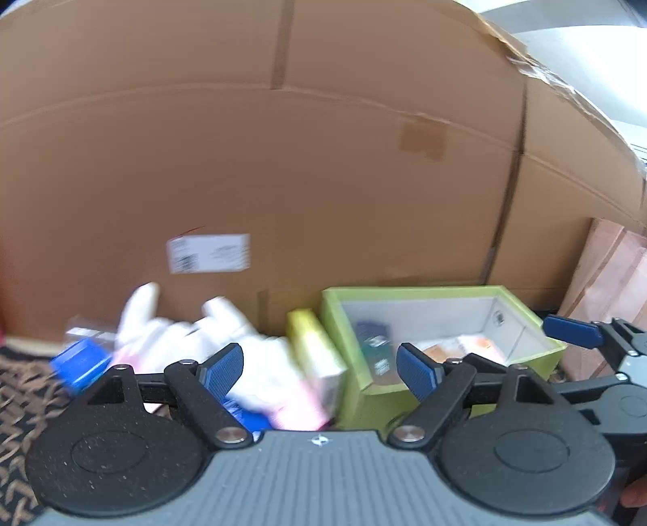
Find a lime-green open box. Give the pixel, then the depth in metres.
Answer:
(404, 291), 0.365 metres

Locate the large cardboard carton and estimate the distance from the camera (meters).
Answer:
(283, 162), 0.274 meters

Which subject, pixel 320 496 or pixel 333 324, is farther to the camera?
pixel 333 324

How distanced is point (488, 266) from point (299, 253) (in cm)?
29.5

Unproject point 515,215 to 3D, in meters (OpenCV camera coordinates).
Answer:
(0.284, -0.093, 0.383)

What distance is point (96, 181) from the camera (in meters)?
0.223

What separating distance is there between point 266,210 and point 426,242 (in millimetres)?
202

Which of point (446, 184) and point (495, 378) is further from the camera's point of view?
point (446, 184)

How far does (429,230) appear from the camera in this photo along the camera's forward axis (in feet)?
1.172

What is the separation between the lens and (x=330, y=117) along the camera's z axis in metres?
0.265

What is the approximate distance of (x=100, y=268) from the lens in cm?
26.0

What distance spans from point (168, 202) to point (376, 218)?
22.5cm

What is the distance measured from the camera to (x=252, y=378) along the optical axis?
0.873 feet

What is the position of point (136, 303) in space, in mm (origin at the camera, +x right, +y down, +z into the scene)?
(-196, 28, 256)

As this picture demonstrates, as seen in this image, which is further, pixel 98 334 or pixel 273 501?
pixel 98 334

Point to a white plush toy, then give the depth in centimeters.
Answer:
[182,332], 28.4 centimeters

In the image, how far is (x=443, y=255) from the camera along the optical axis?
0.381 metres

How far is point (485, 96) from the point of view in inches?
11.44

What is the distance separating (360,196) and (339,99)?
0.353 ft

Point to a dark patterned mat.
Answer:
(20, 389)

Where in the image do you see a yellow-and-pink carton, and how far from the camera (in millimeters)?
(316, 348), 278 millimeters

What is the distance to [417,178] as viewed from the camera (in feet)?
1.053
